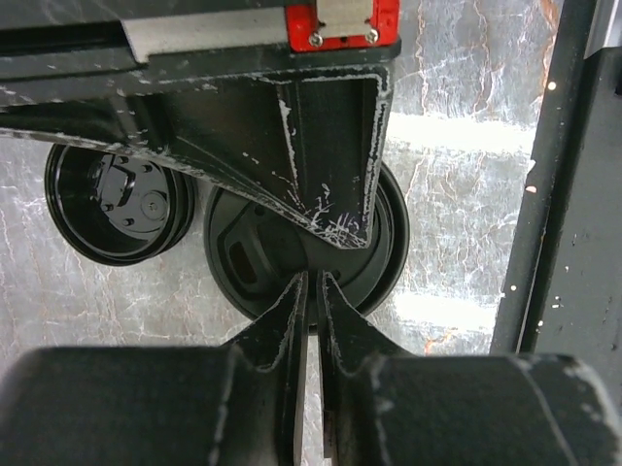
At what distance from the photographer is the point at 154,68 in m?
0.072

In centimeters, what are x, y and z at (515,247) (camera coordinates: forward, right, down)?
(24.6, 12.9, 0.8)

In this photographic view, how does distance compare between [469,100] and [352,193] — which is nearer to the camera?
[352,193]

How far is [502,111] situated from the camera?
0.232m

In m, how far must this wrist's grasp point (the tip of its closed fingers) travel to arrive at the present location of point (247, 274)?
0.028

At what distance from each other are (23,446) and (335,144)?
0.290ft

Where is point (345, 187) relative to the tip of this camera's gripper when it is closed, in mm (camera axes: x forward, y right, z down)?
(-33, 10, -33)

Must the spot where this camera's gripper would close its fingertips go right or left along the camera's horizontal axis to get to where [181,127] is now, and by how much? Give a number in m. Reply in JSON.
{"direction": "left", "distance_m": 0.034}

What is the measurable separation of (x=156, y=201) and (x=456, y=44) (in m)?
0.209

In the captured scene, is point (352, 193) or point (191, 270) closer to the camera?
point (352, 193)

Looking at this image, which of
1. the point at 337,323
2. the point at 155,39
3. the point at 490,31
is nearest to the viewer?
the point at 155,39

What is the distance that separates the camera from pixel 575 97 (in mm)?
234

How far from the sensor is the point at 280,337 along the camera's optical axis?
85mm

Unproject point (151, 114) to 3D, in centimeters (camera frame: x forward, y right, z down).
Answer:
(9.0, -3.9, -2.9)

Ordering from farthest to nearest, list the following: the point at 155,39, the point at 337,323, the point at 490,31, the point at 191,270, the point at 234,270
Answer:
the point at 191,270
the point at 490,31
the point at 234,270
the point at 337,323
the point at 155,39

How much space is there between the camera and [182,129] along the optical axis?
3.94 inches

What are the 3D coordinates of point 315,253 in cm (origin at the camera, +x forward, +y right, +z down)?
(15.1, 0.0, 0.8)

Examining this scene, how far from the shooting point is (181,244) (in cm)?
26.8

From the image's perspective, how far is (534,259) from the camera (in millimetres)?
247

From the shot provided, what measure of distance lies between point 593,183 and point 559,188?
1.8cm

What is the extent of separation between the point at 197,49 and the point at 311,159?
1.72 inches

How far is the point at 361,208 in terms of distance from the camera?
0.124 m

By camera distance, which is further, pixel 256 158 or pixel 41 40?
pixel 256 158

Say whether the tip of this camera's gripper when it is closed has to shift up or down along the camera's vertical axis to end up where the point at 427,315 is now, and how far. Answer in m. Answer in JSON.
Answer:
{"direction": "down", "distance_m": 0.036}

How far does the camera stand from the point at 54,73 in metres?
0.070

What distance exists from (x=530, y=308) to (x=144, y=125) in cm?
25.4

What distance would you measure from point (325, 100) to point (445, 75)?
17.4cm
